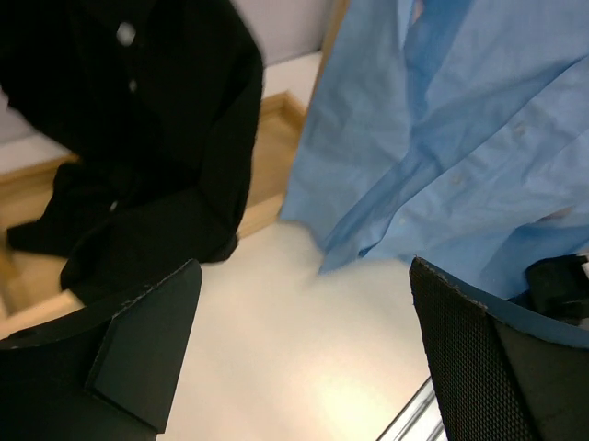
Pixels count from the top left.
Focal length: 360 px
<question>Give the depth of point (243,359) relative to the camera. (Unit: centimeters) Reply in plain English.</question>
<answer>In this image, the depth of point (243,359) is roughly 46.4cm.</answer>
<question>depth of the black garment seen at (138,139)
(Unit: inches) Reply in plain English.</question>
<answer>The black garment seen at (138,139) has a depth from the camera of 19.4in.</answer>
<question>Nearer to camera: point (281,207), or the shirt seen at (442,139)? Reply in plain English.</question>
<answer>Of point (281,207) and the shirt seen at (442,139), the camera is closer to the shirt seen at (442,139).</answer>
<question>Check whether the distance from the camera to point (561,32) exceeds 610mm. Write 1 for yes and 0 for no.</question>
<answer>0</answer>
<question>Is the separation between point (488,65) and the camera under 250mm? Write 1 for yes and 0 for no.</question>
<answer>0</answer>
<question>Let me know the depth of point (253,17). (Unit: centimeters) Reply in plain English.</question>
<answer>From where the picture was taken, point (253,17) is about 79.3cm away.</answer>
